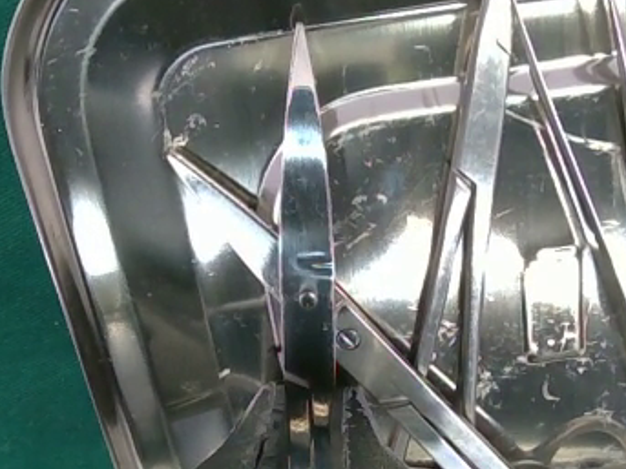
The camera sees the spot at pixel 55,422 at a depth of 152 millimetres.
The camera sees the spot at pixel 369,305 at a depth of 144 millimetres.
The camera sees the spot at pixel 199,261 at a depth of 140 millimetres.
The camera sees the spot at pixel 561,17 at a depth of 127 millimetres.
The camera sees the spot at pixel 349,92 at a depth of 131 millimetres.
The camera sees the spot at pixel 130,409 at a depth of 150 millimetres.
